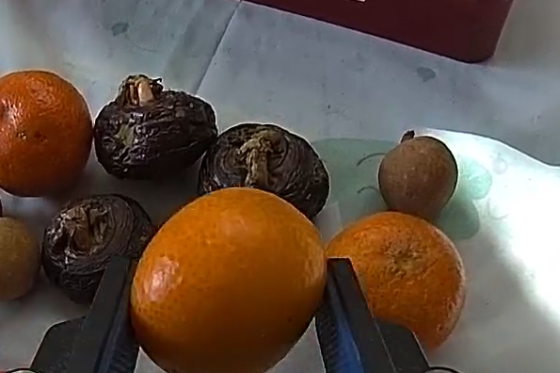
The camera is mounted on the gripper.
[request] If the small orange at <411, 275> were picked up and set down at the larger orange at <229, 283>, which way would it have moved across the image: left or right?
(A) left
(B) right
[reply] A
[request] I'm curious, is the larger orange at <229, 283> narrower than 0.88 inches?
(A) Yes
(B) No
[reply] B
